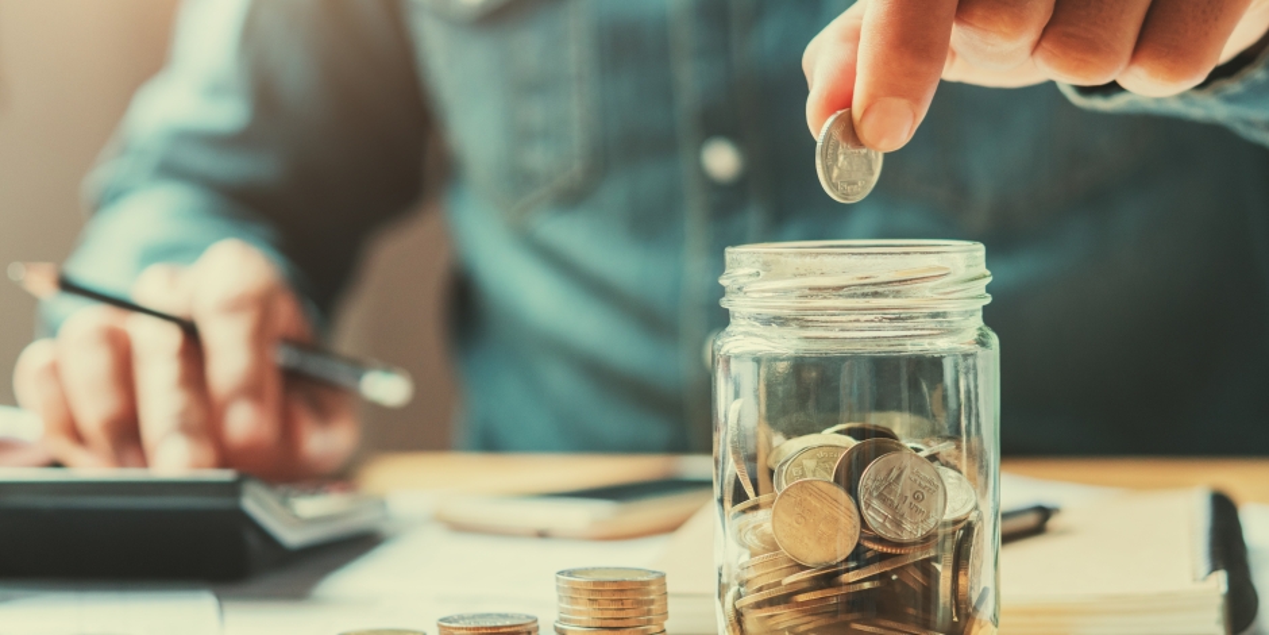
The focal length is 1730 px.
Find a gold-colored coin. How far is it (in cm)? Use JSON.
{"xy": [609, 578], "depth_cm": 39.9}
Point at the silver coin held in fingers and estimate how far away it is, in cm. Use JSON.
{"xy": [845, 160], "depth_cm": 40.4}
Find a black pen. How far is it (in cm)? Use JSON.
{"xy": [284, 356], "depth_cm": 62.8}
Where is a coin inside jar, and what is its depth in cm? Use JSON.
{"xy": [816, 522], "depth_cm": 38.5}
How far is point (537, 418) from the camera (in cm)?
86.0
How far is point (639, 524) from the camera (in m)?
0.535
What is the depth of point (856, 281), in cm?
39.3
